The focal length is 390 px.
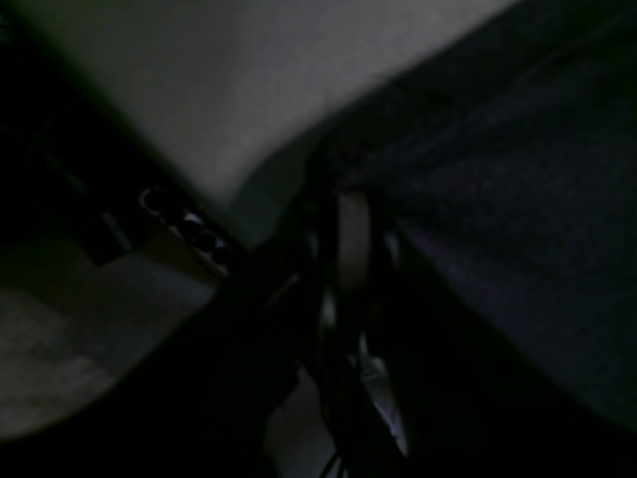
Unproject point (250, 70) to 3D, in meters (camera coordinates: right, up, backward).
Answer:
(-0.022, 0.055, -0.129)

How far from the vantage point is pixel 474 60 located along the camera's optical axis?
139 millimetres

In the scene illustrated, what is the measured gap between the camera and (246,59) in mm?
128

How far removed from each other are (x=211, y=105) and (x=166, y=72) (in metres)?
0.02

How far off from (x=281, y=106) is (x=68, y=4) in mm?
66

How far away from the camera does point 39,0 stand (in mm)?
114

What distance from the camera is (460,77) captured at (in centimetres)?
14.0

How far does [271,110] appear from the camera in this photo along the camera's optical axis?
13.3 centimetres

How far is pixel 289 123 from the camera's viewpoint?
135 millimetres

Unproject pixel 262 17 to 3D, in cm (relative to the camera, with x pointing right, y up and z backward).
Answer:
(-1.8, 7.1, -12.6)

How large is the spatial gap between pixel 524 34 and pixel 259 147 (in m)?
0.11

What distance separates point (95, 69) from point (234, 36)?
0.04m

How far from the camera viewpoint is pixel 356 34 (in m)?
0.13

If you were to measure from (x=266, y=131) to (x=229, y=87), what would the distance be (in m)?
0.02

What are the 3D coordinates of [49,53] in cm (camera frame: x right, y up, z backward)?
(-7.9, 5.5, -11.8)

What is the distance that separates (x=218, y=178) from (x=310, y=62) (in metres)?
0.05

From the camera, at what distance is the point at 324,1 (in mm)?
128

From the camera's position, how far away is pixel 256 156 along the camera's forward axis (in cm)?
13.6
